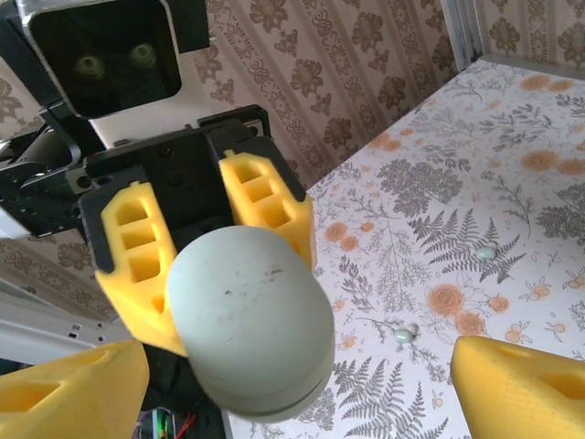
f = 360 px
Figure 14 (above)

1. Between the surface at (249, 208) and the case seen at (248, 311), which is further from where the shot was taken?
surface at (249, 208)
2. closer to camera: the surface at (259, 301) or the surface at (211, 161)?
surface at (259, 301)
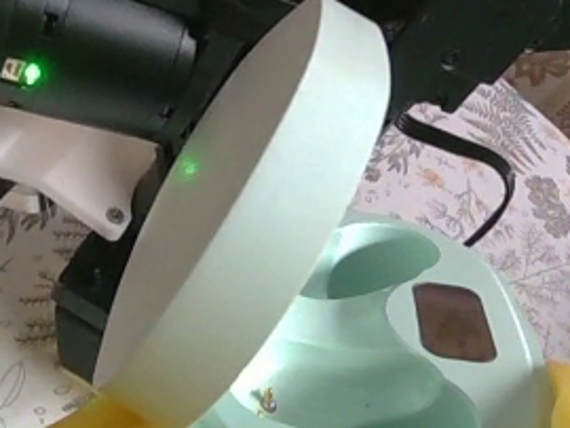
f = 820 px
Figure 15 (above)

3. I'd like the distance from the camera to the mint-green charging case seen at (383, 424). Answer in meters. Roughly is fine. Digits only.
0.08
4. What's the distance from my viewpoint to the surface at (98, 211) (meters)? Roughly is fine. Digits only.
0.28
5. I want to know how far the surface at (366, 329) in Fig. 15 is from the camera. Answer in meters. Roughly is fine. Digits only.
0.09
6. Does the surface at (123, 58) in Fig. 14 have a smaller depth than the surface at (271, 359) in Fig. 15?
no
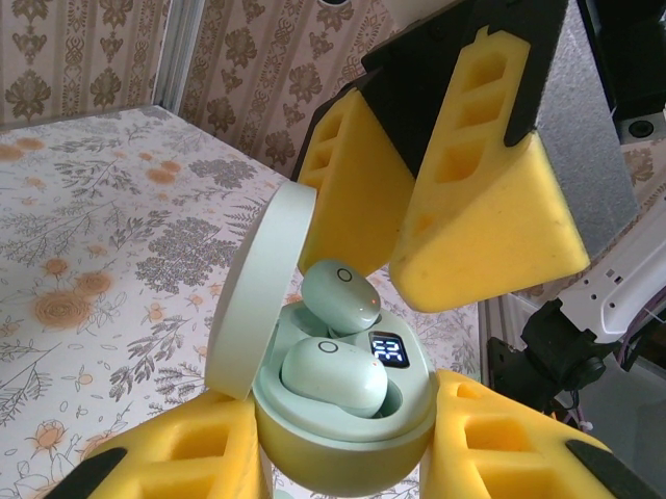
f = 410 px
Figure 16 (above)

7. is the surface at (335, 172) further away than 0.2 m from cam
no
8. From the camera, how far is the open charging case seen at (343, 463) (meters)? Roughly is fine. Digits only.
0.07
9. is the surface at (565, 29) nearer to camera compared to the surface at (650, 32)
yes
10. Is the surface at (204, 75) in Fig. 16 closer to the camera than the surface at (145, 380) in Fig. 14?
no
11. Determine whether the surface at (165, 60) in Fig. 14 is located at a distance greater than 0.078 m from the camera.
yes
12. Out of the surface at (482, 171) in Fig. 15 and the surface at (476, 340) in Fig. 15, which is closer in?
surface at (476, 340) in Fig. 15
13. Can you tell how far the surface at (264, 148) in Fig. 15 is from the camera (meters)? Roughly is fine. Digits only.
0.07
